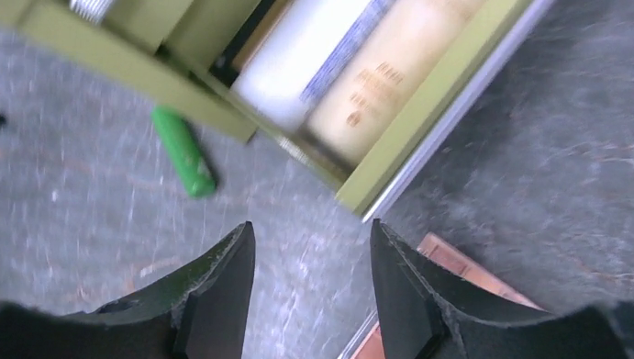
does the camera sit more than 8 inches from pixel (152, 165)
Return JSON.
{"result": true}
How far does the camera sit from pixel (541, 157)? I need it in inches. Return JSON.
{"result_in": 7.9}
Find the depth of pixel (368, 114). I need it in inches. Return JSON.
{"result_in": 7.0}
